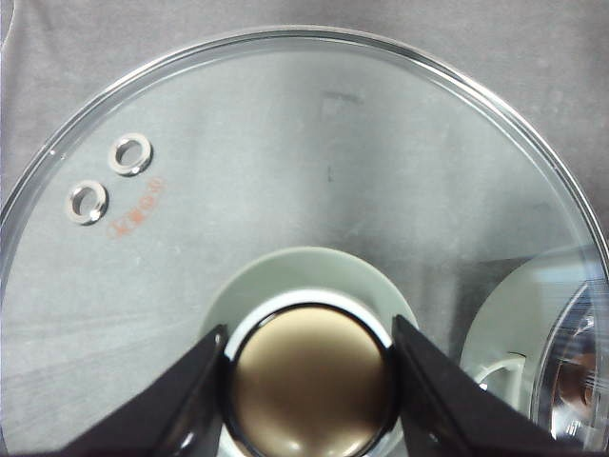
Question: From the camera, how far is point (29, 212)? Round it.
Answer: 17 cm.

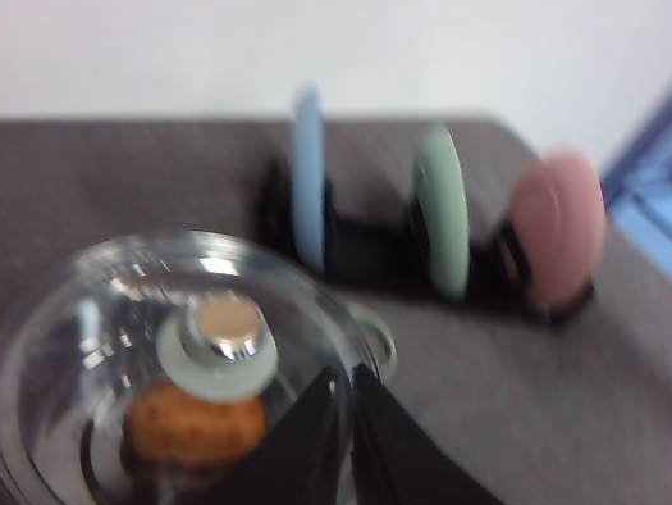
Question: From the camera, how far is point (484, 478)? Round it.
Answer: 56 cm.

